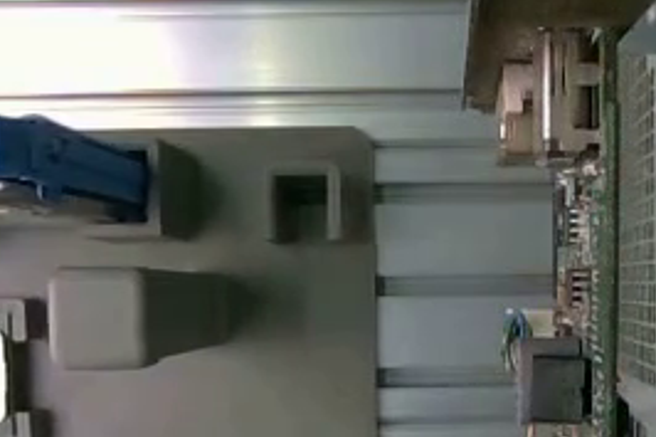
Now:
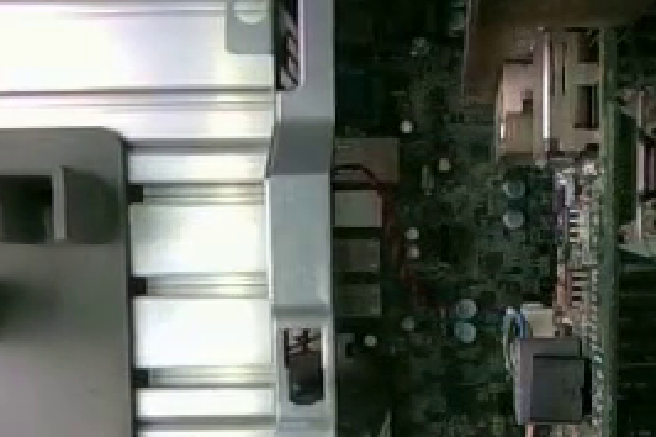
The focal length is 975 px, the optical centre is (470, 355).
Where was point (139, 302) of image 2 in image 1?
[382, 301]
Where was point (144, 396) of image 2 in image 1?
[386, 395]
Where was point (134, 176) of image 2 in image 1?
[379, 176]
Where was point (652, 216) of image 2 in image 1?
out of view
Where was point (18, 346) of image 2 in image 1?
[262, 346]
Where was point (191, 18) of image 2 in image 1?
[441, 18]
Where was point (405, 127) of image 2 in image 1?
out of view
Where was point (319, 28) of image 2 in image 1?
out of view
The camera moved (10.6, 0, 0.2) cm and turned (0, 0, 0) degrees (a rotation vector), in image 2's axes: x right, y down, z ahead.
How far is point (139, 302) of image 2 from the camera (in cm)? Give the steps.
Match in image 1: (382, 301)
Lens distortion: small
With the camera's turn undone = (382, 301) rotated by (0, 0, 0) degrees = (382, 301)
Parallax in x = 382 - 139 = 243 px
Pixels from centre = 382 - 470 = -88 px
Depth = (focal length · move right - pixels from centre · move ahead) / parallax = (975 · 10.6 - (-88) · 0.2) / 243 = (10335 - (-17.6)) / 243 = 10352.6 / 243 = 42.6 cm
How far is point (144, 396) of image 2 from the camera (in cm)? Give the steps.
Match in image 1: (386, 395)
Lens distortion: small
With the camera's turn undone = (386, 395) rotated by (0, 0, 0) degrees = (386, 395)
Parallax in x = 386 - 144 = 242 px
Pixels from centre = 386 - 470 = -84 px
Depth = (focal length · move right - pixels from centre · move ahead) / parallax = (975 · 10.6 - (-84) · 0.2) / 242 = (10335 - (-16.8)) / 242 = 10351.8 / 242 = 42.8 cm
